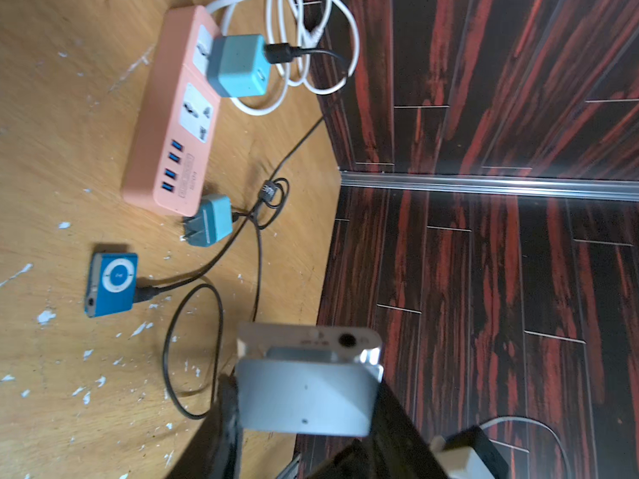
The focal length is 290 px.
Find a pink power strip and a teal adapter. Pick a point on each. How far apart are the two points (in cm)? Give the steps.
Pink power strip: at (180, 101), depth ≈ 22.1 cm
Teal adapter: at (237, 64), depth ≈ 23.5 cm
Offset in the image plane ≈ 5.3 cm
Depth offset = 23.5 - 22.1 = 1.4 cm
Distance = sqrt(offset in the image plane^2 + depth offset^2) = sqrt(5.3^2 + 1.4^2) = 5.5 cm
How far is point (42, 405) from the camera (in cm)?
17.7
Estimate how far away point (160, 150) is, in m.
0.209
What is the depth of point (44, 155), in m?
0.166
